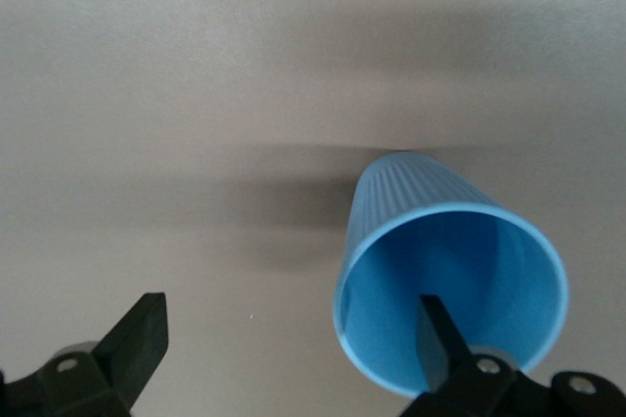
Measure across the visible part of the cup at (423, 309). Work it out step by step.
Actual size: about 7.6 cm
Endpoints: (376, 381), (495, 202)
Size in pixels = sqrt((495 - 376)^2 + (381 - 202)^2) = 215 px
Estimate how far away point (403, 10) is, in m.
0.218
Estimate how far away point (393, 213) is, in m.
0.141
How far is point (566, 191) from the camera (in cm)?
24.6
